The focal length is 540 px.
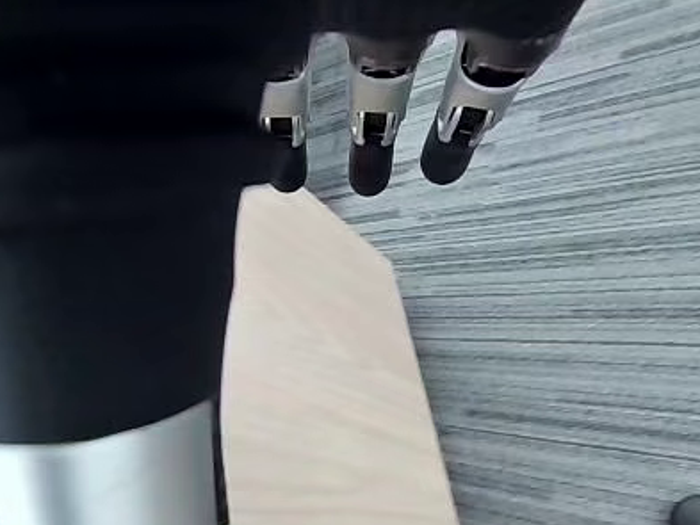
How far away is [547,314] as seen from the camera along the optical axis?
27.54 inches

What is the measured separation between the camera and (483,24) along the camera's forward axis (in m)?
0.09

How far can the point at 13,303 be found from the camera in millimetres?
50

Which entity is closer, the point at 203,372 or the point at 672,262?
the point at 203,372

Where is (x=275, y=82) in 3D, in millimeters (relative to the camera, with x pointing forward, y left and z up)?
(138, 19, 45)

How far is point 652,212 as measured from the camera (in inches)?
26.73

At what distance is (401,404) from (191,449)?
64.0 centimetres

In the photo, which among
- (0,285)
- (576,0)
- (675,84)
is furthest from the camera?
(675,84)

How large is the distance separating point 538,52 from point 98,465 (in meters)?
0.10

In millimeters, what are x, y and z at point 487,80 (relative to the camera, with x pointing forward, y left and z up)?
(131, -31, 41)

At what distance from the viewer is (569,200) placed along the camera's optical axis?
0.75 meters

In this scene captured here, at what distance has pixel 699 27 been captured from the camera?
2.410ft

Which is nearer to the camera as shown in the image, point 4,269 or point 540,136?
point 4,269

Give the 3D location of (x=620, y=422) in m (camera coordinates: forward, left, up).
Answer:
(0.605, -0.292, -0.176)

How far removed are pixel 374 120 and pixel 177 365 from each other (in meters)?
0.13

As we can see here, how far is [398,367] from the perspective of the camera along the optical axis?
2.349 ft

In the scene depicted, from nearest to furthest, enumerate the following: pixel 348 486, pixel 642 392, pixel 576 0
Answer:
pixel 576 0 → pixel 348 486 → pixel 642 392

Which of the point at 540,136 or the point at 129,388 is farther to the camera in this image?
the point at 540,136

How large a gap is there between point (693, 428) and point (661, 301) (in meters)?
0.14

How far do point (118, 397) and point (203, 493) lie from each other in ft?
0.07

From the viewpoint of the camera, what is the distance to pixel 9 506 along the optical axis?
52 mm

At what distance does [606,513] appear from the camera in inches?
22.69

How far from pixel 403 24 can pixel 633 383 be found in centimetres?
63.0
